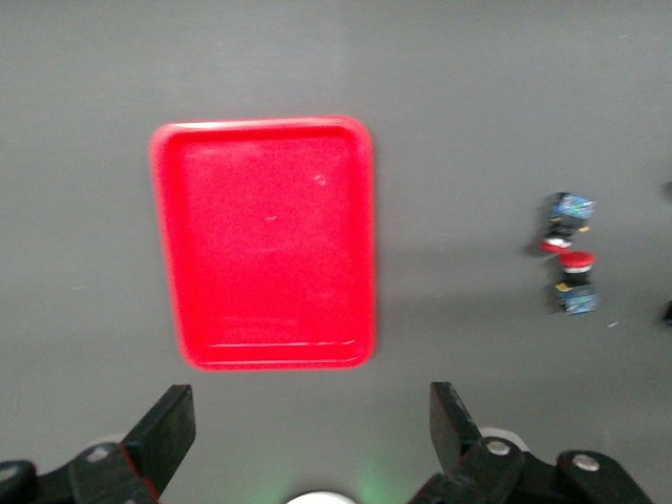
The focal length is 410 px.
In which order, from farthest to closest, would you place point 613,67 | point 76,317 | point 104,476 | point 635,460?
point 635,460 > point 76,317 > point 613,67 > point 104,476

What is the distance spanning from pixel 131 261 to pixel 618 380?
2.377 feet

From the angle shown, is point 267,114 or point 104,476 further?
point 267,114

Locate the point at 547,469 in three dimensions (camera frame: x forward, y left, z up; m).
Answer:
(0.103, -0.053, -0.055)

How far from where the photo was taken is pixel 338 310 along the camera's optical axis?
574mm

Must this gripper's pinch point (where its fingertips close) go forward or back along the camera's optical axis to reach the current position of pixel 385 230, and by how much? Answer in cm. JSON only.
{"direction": "forward", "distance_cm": 38.0}

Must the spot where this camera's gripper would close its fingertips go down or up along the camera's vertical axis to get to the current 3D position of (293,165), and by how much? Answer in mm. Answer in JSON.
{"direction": "up", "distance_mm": 179}

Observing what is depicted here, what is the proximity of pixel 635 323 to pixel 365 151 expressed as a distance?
45.3 centimetres

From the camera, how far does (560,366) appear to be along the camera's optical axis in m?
0.592

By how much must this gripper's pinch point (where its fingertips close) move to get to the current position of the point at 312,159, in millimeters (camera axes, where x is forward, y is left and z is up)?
(354, 24, 186)

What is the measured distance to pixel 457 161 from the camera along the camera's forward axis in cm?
51.7

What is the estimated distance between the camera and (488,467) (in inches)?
3.84

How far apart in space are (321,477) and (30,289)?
1.717 feet

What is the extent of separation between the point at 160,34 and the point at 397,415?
0.610 meters

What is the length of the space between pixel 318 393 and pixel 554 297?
14.44 inches

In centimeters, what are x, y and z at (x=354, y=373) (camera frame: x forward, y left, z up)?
(60.2, -2.2, -17.3)

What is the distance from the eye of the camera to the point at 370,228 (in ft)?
1.703

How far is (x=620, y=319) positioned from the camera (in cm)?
57.0

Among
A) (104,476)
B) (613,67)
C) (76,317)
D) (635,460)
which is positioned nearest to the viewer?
(104,476)

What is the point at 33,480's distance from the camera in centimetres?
9.9

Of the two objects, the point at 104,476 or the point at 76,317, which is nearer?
the point at 104,476

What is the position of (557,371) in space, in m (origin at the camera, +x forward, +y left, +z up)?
(0.594, -0.320, -0.168)

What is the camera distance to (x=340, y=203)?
533 mm

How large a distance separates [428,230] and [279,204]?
201 millimetres

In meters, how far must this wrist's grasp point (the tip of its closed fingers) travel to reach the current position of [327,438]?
0.520

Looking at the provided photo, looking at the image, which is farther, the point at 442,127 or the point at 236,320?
the point at 236,320

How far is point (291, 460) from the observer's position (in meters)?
0.647
